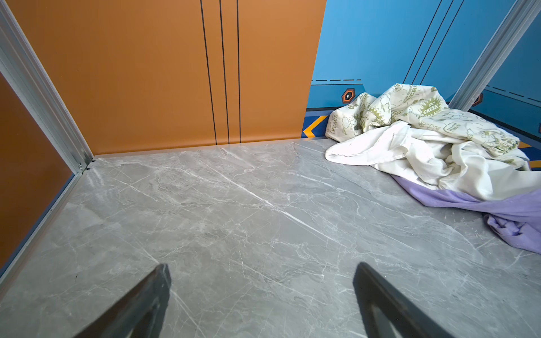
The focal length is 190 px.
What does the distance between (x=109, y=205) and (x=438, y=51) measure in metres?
0.93

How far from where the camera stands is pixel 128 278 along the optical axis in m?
0.27

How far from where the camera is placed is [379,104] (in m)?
0.51

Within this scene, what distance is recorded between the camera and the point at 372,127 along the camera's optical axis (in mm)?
516

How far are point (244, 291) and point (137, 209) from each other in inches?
9.79

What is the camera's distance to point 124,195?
0.39 meters

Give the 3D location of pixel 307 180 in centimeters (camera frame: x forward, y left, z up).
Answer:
(44.7, -10.2, -3.3)

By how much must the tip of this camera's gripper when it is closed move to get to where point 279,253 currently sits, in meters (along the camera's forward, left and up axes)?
(0.220, -0.026, -0.085)

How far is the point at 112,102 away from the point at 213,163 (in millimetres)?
265

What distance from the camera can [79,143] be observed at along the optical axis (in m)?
0.47

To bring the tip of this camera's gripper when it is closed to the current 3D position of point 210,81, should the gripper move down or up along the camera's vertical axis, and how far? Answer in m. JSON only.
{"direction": "up", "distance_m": 0.245}

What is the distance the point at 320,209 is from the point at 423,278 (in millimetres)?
183

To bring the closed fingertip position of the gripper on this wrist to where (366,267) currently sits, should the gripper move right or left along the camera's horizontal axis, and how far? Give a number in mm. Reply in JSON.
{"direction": "right", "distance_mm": 49}

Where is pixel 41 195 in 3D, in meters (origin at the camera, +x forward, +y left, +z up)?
(0.387, 0.456, -0.056)

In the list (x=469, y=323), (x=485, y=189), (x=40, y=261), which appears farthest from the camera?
(x=485, y=189)

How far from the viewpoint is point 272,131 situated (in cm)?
59.2

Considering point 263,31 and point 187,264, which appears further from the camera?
point 263,31

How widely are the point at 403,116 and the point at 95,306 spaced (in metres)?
0.70

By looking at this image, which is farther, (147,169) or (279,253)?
(147,169)

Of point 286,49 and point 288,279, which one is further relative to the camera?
point 286,49

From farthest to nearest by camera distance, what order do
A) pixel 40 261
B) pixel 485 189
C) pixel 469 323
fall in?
pixel 485 189 > pixel 40 261 > pixel 469 323

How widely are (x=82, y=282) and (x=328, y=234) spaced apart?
1.253 ft

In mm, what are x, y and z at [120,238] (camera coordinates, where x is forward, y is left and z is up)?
(318, 241, -114)

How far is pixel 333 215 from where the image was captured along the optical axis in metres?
0.38

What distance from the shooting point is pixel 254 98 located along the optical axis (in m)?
0.52

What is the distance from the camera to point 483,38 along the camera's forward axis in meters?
0.58

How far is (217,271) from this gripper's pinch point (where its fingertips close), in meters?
0.23
